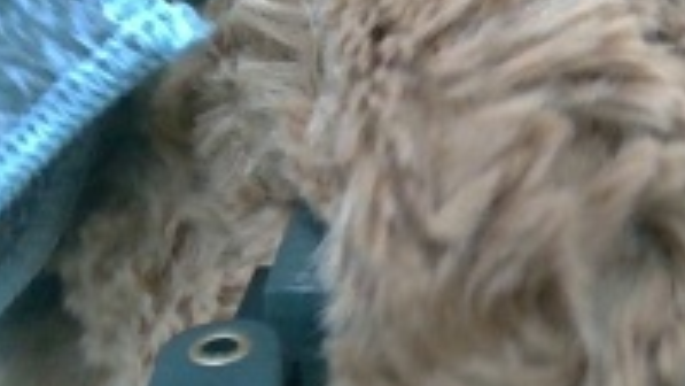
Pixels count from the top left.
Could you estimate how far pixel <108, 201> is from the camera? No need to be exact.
13 centimetres

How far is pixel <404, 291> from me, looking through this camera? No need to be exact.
8 centimetres

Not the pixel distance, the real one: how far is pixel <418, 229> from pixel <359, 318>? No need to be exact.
1 centimetre

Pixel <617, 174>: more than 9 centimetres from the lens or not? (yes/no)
no

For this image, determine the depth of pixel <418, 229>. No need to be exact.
8 centimetres

